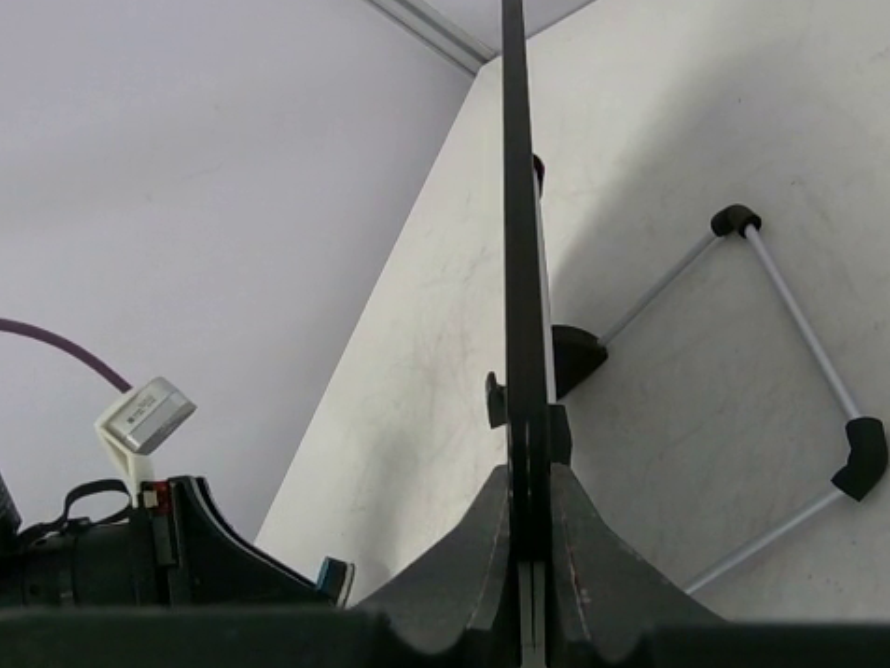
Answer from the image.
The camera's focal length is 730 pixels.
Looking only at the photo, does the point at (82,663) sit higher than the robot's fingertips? no
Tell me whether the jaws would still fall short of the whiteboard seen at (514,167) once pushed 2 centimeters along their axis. yes
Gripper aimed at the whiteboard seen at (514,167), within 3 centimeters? no
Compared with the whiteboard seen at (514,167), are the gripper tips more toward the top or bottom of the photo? bottom
